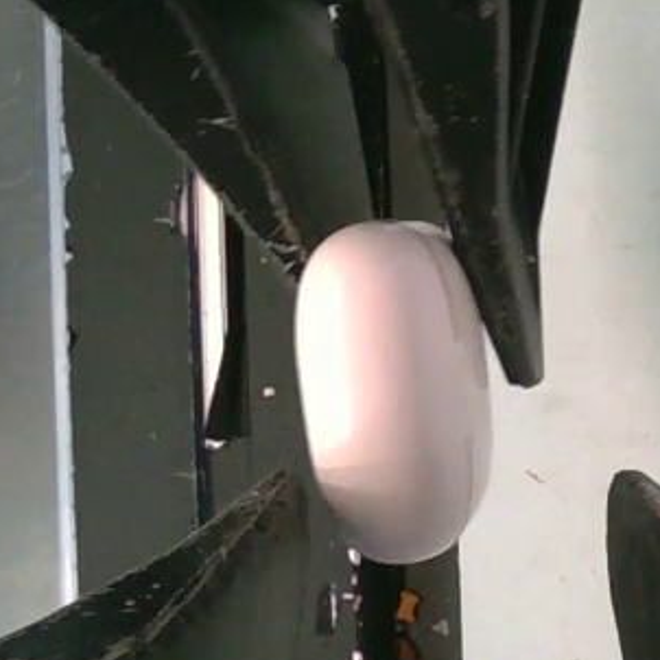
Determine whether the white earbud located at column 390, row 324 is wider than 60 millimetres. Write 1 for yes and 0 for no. 0
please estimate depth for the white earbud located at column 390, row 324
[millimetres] roughly 136 millimetres
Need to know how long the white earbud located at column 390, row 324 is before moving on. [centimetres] roughly 5.2 centimetres
